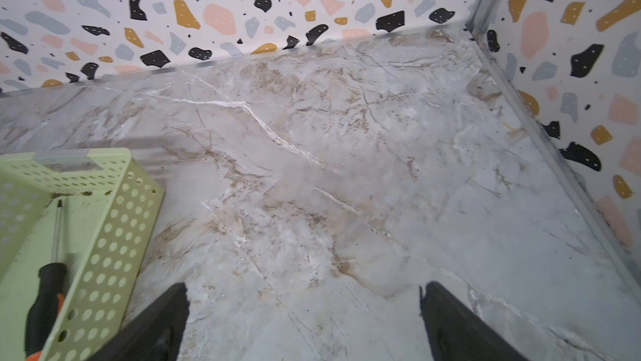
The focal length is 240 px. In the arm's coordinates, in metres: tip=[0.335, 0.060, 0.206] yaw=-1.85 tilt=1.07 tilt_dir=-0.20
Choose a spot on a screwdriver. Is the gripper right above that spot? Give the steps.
Screwdriver: at (46, 307)
Spot straight below the gripper: (331, 321)
Gap right in the picture ≈ -0.316 m
Gap up in the picture ≈ 0.008 m
Picture right, in the arm's axes = (cos(yaw), sin(yaw)) = (cos(-1.85), sin(-1.85)) = (-0.276, -0.961)
Picture up, in the arm's axes = (-sin(yaw), cos(yaw)) = (0.961, -0.276)
Move = gap right × picture right + gap up × picture up = -0.316 × (-0.276, -0.961) + 0.008 × (0.961, -0.276) = (0.095, 0.301) m
Goal = tip + move = (0.335, 0.060) + (0.095, 0.301) = (0.430, 0.361) m
Distance to move = √(0.095² + 0.301²) = 0.316 m
Lined up (within 0.02 m)? 0.316 ≥ 0.02, so no
